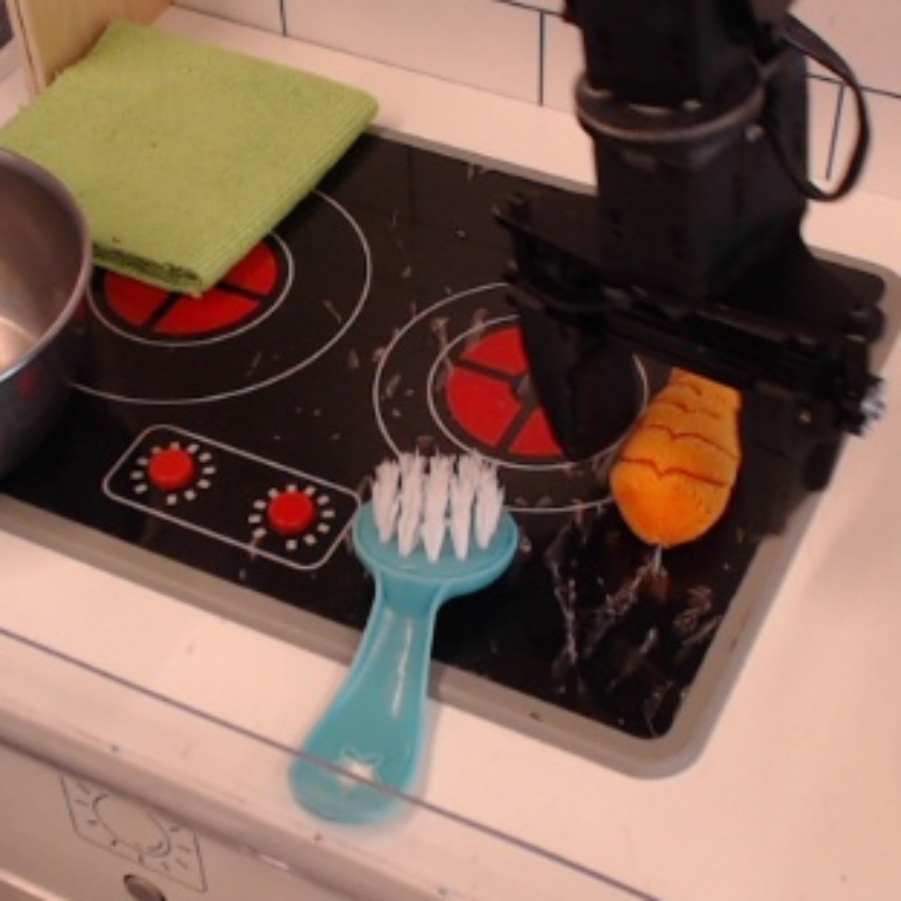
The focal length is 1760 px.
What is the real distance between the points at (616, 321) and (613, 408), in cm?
3.9
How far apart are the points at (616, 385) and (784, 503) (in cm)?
6.4
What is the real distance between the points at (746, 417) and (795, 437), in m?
0.012
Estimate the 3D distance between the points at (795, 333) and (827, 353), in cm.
0.9
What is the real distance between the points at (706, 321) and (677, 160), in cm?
5.5
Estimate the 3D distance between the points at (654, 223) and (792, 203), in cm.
4.1
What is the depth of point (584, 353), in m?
0.434
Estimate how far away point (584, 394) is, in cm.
44.0
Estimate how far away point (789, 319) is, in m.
0.378
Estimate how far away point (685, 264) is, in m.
0.384
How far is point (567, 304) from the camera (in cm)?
42.3
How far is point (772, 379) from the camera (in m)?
0.386
